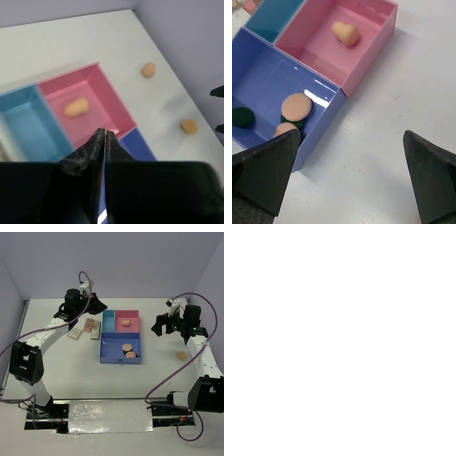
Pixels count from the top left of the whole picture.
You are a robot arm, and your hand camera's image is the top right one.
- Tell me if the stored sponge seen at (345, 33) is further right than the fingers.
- nope
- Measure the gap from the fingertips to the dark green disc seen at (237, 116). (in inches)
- It measures 11.9 in.
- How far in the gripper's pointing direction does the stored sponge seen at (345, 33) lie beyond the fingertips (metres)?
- 0.248 m along the approach axis.
